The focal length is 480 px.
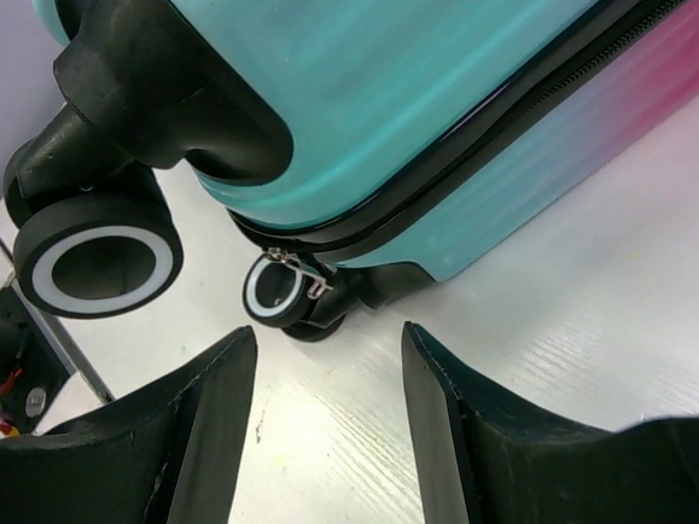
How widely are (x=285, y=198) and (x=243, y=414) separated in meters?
0.08

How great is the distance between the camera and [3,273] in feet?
1.87

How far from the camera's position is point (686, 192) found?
0.827 feet

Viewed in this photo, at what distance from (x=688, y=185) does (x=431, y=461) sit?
0.787ft

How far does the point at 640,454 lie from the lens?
0.03m

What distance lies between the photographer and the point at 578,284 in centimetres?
26.2

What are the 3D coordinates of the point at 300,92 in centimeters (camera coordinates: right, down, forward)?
(-1.4, -4.8, 13.7)

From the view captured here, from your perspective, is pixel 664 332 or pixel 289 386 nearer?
pixel 664 332

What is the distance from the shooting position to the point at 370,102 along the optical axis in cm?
15.0

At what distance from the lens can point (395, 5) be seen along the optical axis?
0.13m

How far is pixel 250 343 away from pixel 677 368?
0.21 metres

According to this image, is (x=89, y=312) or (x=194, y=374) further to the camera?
(x=89, y=312)

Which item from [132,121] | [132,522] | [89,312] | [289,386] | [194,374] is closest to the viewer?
[132,522]

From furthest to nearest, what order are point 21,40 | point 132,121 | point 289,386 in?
point 21,40 → point 289,386 → point 132,121

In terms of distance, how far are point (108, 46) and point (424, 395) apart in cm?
11.5

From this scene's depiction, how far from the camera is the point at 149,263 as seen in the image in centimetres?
16.3

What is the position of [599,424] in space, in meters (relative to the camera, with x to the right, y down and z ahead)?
(0.125, 0.081, 0.235)

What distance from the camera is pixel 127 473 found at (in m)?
0.06

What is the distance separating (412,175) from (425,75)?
0.04m

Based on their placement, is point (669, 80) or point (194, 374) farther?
point (669, 80)

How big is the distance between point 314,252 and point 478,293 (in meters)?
0.13

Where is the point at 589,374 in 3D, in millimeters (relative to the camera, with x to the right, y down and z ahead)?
(124, 58, 245)

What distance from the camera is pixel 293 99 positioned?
13.7 cm
